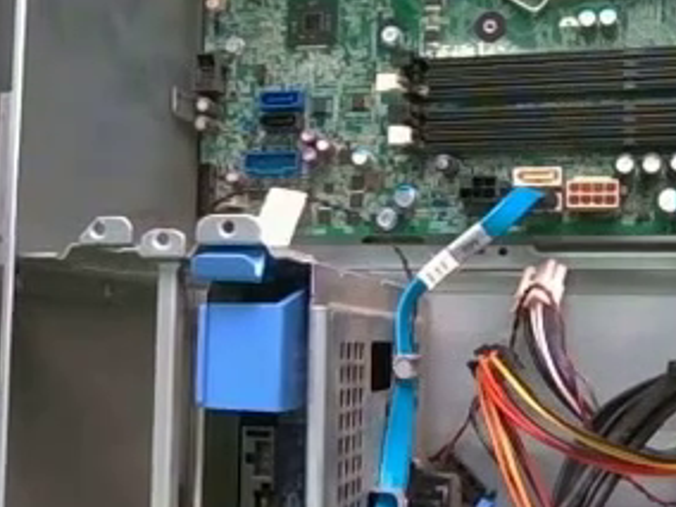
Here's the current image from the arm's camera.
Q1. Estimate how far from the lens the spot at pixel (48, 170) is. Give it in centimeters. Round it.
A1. 30 cm

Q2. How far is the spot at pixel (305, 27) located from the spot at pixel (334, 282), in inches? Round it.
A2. 6 in

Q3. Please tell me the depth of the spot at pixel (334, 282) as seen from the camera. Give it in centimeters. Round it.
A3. 26 cm

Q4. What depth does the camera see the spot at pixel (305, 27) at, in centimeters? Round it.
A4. 39 cm

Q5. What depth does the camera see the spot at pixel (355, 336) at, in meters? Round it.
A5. 0.27 m

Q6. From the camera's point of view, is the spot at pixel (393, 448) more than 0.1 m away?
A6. yes

